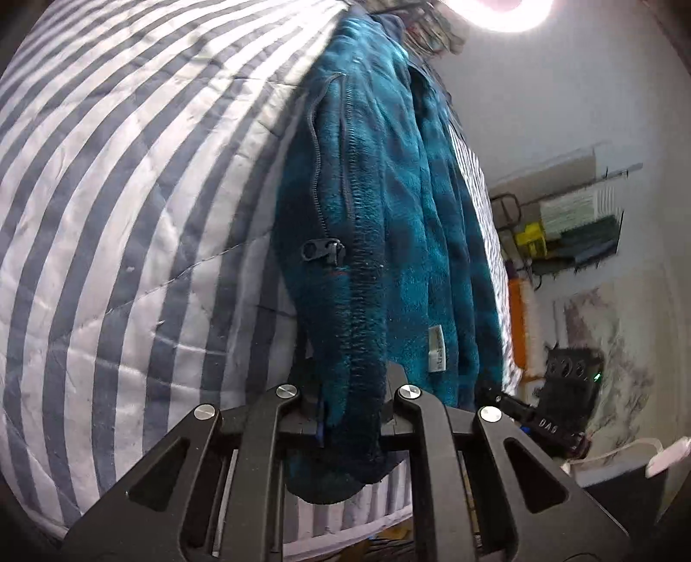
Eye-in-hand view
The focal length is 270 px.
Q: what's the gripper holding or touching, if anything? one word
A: Garment
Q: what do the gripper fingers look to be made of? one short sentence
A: They look like dark plastic with shiny metal screws or pins.
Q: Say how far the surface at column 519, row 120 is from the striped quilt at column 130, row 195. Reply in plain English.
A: Just about 228.1 centimetres.
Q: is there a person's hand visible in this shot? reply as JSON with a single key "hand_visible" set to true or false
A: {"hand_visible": false}
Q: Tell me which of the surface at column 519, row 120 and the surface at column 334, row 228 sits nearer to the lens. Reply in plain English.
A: The closer one is the surface at column 334, row 228.
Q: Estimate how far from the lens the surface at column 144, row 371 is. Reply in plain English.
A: Approximately 8.2 centimetres.
